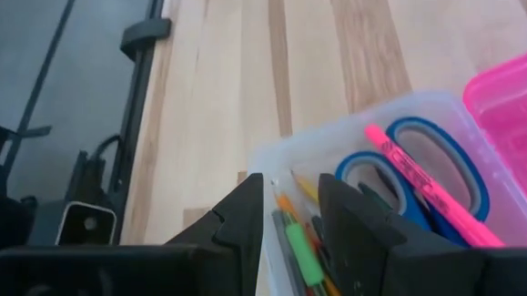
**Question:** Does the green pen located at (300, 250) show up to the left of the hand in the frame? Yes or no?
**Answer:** no

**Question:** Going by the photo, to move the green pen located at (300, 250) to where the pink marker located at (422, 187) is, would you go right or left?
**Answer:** right

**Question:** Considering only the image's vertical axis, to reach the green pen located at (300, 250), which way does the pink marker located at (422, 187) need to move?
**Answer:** down

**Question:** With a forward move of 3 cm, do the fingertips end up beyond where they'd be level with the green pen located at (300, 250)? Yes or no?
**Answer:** no

